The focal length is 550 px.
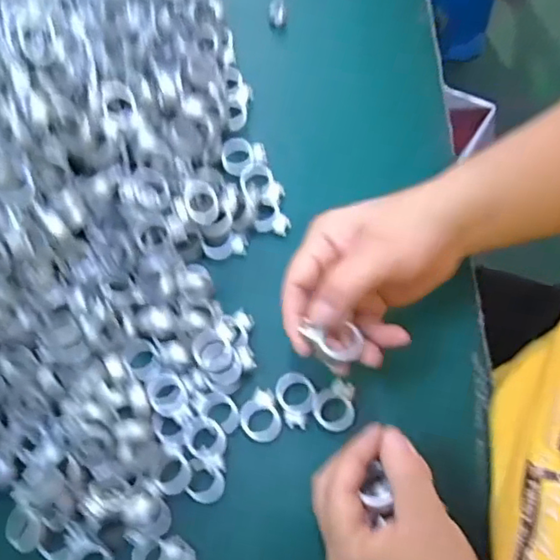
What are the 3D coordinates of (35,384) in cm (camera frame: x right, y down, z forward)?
(-16.5, 7.1, 34.8)

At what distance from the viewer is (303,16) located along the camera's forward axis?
1.674 ft

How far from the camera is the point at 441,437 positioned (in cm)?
38.0

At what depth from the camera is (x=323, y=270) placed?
32.4 cm

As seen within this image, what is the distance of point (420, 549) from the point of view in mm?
271

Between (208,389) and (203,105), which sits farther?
(203,105)

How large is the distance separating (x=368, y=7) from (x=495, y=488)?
1.348 feet

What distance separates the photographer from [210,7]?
496mm

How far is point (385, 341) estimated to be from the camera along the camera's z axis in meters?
0.326

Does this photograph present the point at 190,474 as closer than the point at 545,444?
No

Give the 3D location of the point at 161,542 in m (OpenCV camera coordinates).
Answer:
(-0.077, 0.170, 0.326)

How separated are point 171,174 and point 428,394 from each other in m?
0.244

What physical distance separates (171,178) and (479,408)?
0.270m

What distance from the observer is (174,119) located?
42.6 centimetres

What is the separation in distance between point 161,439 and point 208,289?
0.112 m

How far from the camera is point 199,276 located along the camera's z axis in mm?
400

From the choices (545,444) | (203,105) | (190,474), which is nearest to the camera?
(545,444)

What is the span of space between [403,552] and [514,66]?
4.472 feet

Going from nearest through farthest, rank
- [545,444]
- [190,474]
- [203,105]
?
[545,444] → [190,474] → [203,105]

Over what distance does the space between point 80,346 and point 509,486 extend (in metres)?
0.275

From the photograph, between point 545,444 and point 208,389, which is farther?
point 208,389

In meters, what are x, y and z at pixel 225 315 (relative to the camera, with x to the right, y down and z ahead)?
(-0.041, 0.029, 0.393)

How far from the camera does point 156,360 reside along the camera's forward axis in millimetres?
379
